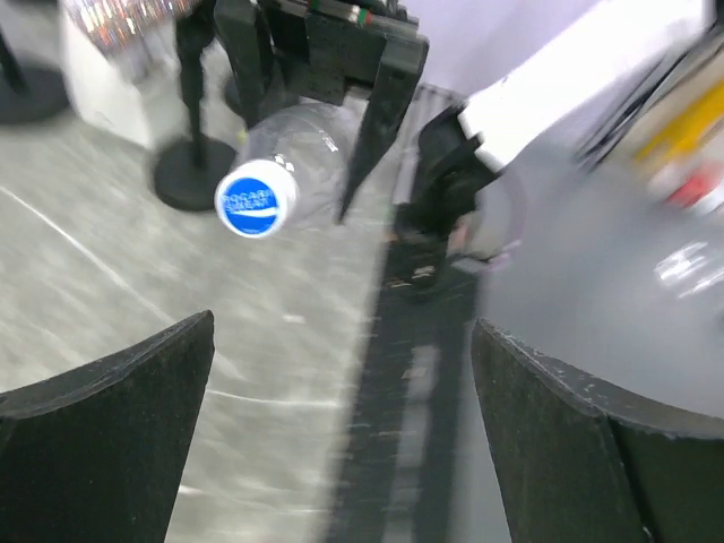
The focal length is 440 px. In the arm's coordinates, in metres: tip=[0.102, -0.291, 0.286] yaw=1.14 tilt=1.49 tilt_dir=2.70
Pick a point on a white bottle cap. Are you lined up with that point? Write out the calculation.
White bottle cap: pixel (255, 198)
Going straight down, the gripper lands at: (280, 476)
Gap right in the picture ≈ -0.038 m
Gap up in the picture ≈ 0.056 m
Picture right, in the arm's axes = (cos(yaw), sin(yaw)) = (cos(1.14), sin(1.14)) = (0.418, 0.909)
Picture up, in the arm's axes = (-sin(yaw), cos(yaw)) = (-0.909, 0.418)
Move = gap right · picture right + gap up · picture up = -0.038 · (0.418, 0.909) + 0.056 · (-0.909, 0.418) = (-0.067, -0.011) m
New position = tip + move = (0.102, -0.291) + (-0.067, -0.011) = (0.035, -0.302) m
Distance to move = √((-0.067)² + (-0.011)²) = 0.068 m
Lined up (within 0.02 m)? 0.068 ≥ 0.02, so no
